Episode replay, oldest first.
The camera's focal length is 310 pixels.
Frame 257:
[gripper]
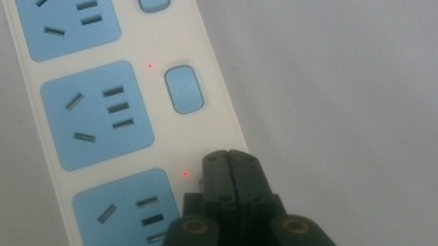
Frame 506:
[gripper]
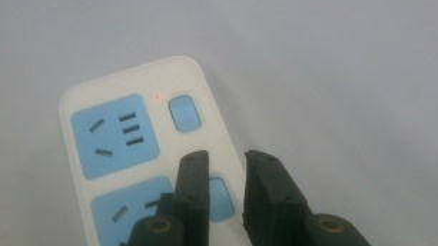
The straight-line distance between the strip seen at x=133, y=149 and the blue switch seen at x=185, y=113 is 2.9 centimetres.
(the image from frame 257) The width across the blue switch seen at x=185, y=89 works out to 1.2 centimetres.
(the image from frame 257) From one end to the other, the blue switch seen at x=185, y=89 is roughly 1.9 centimetres.
